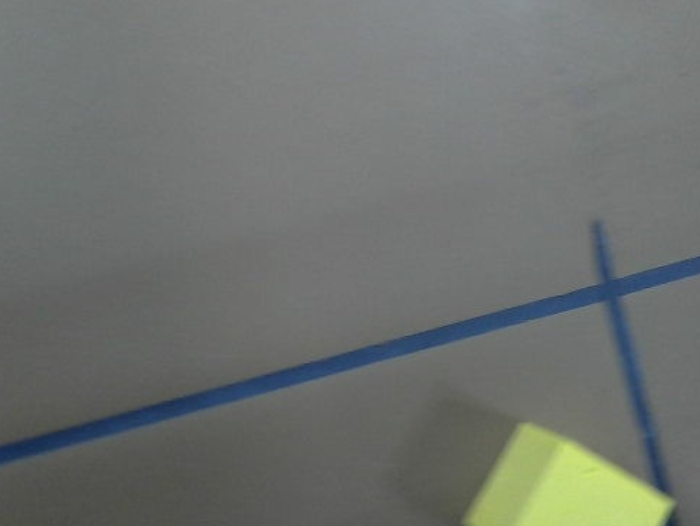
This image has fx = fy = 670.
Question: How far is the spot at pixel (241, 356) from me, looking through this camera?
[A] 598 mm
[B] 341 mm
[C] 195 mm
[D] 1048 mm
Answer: B

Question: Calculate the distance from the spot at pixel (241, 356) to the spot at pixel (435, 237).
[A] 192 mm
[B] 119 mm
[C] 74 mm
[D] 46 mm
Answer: B

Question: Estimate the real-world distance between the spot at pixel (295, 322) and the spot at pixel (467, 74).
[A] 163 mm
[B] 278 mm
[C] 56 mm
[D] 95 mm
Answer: A

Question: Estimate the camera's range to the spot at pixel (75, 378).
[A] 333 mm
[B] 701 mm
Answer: A

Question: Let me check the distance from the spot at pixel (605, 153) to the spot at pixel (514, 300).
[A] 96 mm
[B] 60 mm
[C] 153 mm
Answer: A

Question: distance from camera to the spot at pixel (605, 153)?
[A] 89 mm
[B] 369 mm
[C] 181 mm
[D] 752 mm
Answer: B

